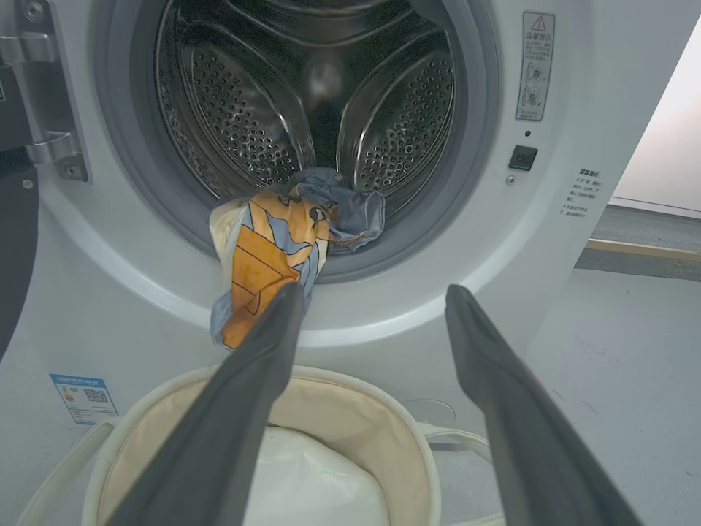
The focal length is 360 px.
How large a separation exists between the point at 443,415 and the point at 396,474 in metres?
0.15

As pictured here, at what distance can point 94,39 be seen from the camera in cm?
27.1

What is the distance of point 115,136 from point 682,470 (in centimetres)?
99.1

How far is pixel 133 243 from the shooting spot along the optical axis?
1.237 ft

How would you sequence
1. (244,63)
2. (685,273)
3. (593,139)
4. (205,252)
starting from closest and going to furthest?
1. (593,139)
2. (205,252)
3. (244,63)
4. (685,273)

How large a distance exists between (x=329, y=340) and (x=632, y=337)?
0.91 metres

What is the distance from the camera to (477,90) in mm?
287

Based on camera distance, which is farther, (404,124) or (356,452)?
(404,124)

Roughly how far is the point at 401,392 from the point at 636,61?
443 millimetres

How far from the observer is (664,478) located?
23.00 inches

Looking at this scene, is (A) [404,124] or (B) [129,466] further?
(A) [404,124]

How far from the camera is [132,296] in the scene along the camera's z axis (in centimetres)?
39.2

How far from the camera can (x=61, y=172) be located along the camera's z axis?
1.075ft

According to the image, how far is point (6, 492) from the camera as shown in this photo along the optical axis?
0.49 metres

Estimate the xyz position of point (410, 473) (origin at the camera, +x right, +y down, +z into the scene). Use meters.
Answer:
(0.062, 0.222, 0.379)

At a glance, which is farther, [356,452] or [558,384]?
[558,384]

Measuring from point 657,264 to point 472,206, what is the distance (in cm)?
123.7

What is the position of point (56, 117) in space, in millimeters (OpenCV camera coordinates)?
(-239, -118, 301)

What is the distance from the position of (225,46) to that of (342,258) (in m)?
0.42

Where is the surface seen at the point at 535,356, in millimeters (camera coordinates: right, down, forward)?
(426, 219, 807)

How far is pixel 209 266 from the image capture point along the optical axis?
396 mm

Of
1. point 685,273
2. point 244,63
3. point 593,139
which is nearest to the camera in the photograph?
point 593,139

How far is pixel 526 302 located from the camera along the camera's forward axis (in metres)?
0.40
